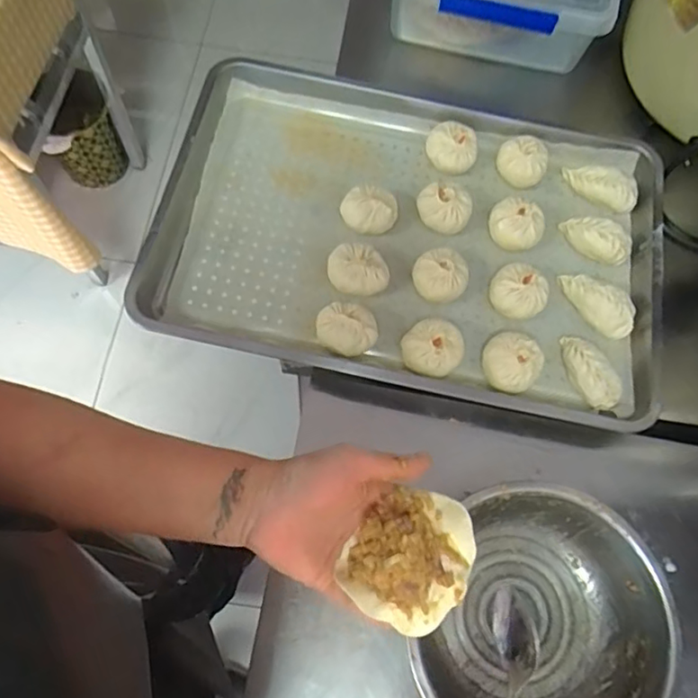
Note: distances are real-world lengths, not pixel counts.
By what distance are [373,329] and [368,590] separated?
0.31 m

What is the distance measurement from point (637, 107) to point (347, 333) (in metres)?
0.54

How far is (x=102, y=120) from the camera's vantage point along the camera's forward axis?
145.3 centimetres

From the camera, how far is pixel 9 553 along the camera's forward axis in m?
0.23

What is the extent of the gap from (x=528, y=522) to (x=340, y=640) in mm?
224

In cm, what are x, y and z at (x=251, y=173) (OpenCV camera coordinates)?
(-12.6, -22.6, 74.5)

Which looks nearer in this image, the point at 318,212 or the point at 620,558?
the point at 620,558

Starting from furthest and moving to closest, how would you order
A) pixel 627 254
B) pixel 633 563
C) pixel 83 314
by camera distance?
pixel 83 314 → pixel 627 254 → pixel 633 563

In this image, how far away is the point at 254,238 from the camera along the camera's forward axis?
712 mm

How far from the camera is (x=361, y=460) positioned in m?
0.41

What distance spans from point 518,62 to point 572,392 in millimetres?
499

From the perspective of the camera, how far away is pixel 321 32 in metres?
2.03

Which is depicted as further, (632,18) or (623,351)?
(632,18)

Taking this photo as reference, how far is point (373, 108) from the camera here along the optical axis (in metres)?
0.76

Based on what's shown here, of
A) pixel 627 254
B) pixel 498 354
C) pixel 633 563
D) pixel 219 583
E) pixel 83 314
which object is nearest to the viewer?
pixel 633 563

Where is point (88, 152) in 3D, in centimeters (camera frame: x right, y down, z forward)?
(-68.3, -51.5, 151.8)

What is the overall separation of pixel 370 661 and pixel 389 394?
0.27 metres

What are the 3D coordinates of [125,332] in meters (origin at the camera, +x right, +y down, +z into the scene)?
(-0.602, -0.045, 1.560)

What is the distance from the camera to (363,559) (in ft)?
1.24

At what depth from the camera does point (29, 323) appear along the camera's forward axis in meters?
1.54

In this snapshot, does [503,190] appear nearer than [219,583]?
Yes

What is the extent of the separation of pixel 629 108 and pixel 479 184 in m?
0.26

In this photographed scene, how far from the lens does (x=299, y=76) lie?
29.73 inches
